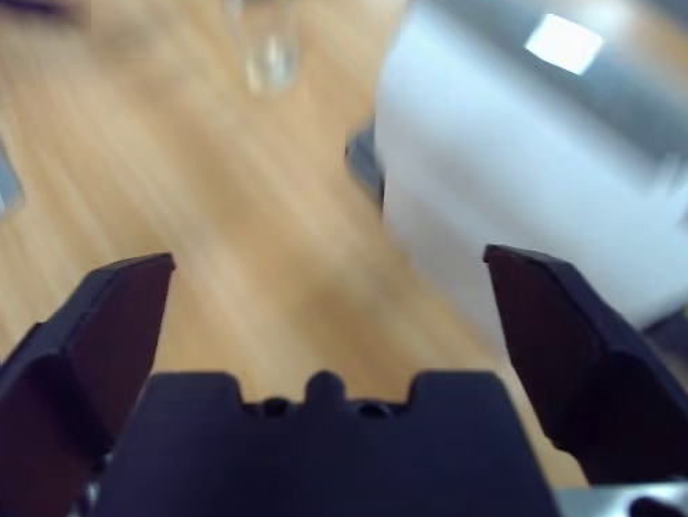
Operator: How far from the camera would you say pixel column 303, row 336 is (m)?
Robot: The camera is separated from pixel column 303, row 336 by 0.373m.
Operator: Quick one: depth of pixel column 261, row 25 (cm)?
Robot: Pixel column 261, row 25 lies at roughly 52.0cm from the camera.
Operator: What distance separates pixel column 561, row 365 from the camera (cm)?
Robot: The distance between the lens and pixel column 561, row 365 is 8.9cm.
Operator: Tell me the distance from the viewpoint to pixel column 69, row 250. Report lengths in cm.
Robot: The z-distance from the camera to pixel column 69, row 250 is 41.7cm.
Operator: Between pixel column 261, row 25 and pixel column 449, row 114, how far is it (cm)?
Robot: The real-world distance between pixel column 449, row 114 and pixel column 261, row 25 is approximately 39.7cm.
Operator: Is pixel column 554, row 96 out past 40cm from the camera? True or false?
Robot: false
